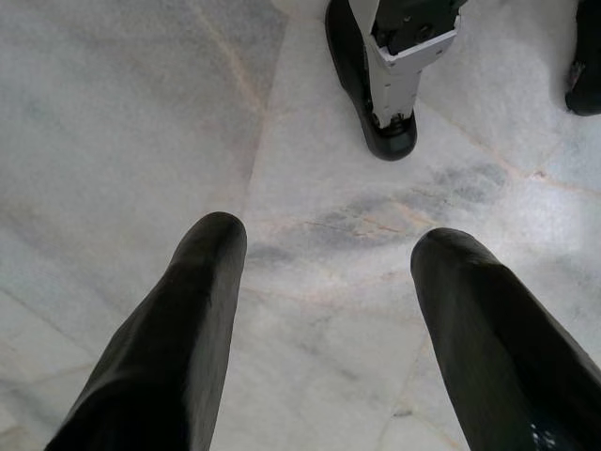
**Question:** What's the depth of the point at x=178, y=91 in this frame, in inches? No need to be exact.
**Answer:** ~19 in

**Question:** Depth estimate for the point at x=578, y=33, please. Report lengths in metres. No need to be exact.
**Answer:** ~0.45 m

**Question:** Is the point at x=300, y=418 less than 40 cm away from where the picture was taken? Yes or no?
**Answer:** no

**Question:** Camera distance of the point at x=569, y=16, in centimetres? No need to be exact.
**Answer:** ~45 cm

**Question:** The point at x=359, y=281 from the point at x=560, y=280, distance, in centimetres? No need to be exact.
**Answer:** ~31 cm

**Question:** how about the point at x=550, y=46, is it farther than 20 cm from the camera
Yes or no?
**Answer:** yes

